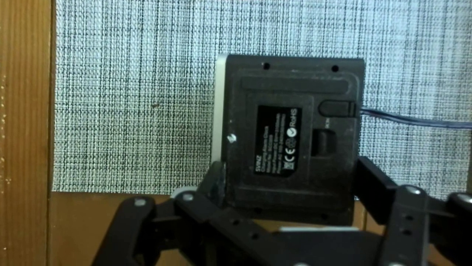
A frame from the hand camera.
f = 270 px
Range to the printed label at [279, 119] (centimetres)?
About 15.1 cm from the camera.

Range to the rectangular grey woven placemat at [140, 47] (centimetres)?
About 20.4 cm from the camera.

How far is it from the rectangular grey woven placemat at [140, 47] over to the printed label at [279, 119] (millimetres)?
About 125 mm, straight-line.

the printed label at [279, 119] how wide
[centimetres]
About 2.4 cm.

